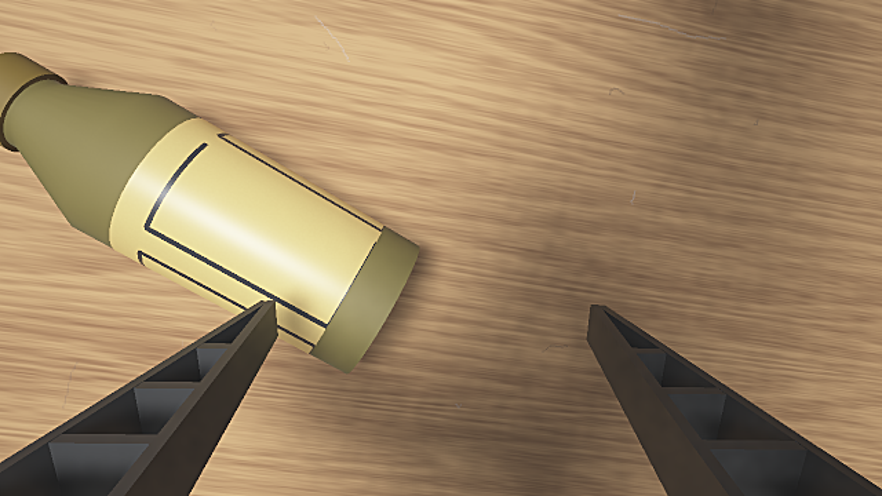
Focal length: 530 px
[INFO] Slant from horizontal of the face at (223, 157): 53 deg
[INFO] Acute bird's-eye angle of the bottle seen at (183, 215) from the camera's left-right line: 31 deg
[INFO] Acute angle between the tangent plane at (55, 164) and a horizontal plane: 29 deg
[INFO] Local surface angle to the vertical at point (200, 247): 79 deg
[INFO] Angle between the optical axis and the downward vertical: 9 deg
